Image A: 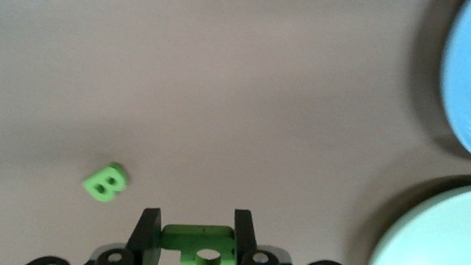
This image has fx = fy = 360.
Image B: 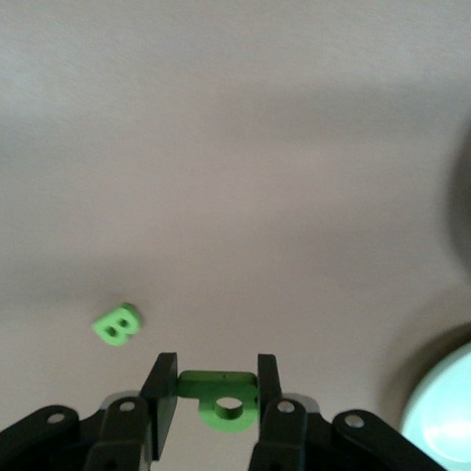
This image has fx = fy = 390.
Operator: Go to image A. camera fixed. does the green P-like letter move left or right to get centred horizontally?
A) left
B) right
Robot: B
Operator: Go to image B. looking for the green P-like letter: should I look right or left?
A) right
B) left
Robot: B
